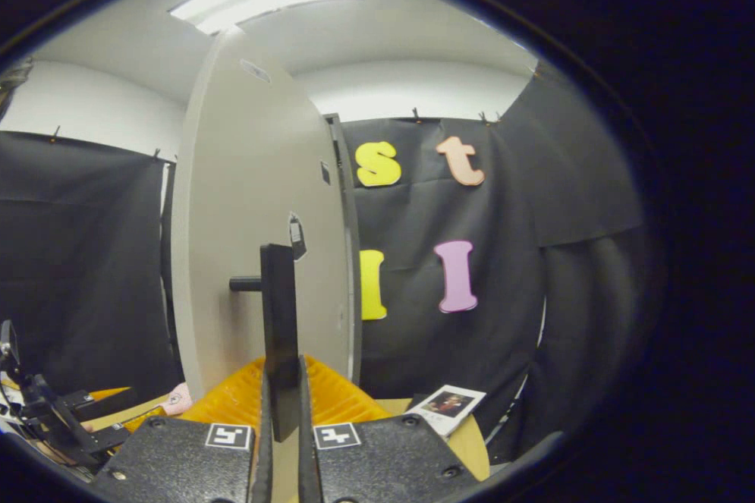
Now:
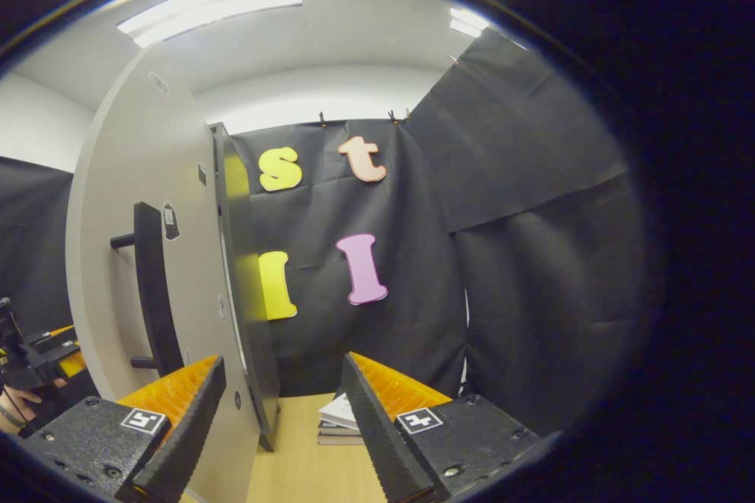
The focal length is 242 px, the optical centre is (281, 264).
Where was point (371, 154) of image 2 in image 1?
[469, 156]
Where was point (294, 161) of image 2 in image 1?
[392, 157]
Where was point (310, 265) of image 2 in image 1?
[405, 268]
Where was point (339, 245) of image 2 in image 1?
[437, 250]
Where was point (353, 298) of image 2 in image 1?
[444, 306]
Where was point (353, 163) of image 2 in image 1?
[451, 164]
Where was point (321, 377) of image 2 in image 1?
[402, 382]
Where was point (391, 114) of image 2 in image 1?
[482, 116]
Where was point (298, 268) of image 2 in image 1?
[393, 270]
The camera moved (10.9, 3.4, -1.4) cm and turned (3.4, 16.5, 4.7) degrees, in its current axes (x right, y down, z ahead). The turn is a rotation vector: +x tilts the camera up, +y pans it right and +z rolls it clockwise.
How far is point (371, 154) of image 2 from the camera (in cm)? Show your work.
Same point in image 1: (469, 156)
Lens distortion: too large to triangulate
Estimated depth ≈ 92.4 cm
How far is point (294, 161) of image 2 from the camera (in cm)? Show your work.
Same point in image 1: (392, 157)
Lens distortion: too large to triangulate
Estimated depth ≈ 101.3 cm
